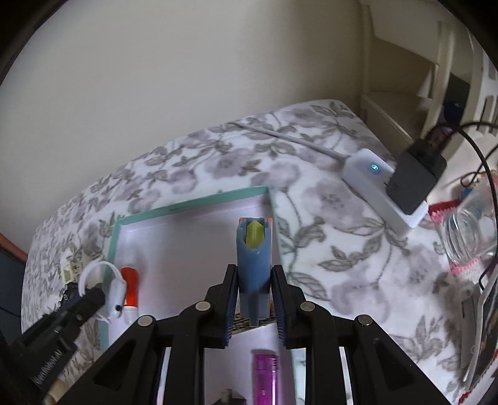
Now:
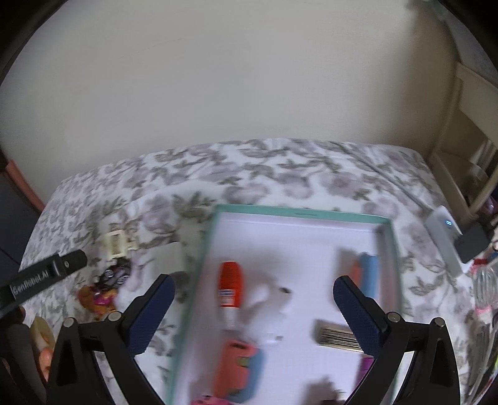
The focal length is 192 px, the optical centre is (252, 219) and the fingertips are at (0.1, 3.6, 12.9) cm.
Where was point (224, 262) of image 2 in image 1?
[122, 268]
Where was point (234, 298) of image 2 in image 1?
[128, 299]
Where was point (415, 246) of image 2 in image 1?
[326, 208]
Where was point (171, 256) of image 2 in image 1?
[94, 272]
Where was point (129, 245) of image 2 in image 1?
[76, 271]
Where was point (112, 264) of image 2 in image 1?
[65, 289]
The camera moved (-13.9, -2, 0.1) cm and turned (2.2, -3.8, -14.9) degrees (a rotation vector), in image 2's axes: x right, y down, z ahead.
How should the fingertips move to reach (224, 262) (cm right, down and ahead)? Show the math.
In image 1: (122, 268)
Lens distortion: too large to triangulate
Estimated depth ≈ 21.2 cm
Right of the camera = (x − centre x) × depth ÷ focal length = (224 − 252) × 21.2 ÷ 192 = -3.1 cm
Down from the camera = (y − centre y) × depth ÷ focal length = (262 − 219) × 21.2 ÷ 192 = 4.7 cm
Offset = (right, down, depth) − fingertips = (-3.1, 4.7, 21.2) − (0.1, 3.6, 12.9) = (-3.2, 1.1, 8.3) cm
If I closed now, would that point be between the fingertips? no
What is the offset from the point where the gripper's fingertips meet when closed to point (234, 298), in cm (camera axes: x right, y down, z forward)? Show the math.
In image 1: (128, 299)
Lens distortion: too large to triangulate
Estimated depth ≈ 18.8 cm
Right of the camera ≈ -1.8 cm
Down from the camera ≈ 8.2 cm
Offset = (right, down, depth) − fingertips = (-1.8, 8.2, 18.8) − (0.1, 3.6, 12.9) = (-1.9, 4.6, 5.9) cm
If I closed now, would that point be between the fingertips? no
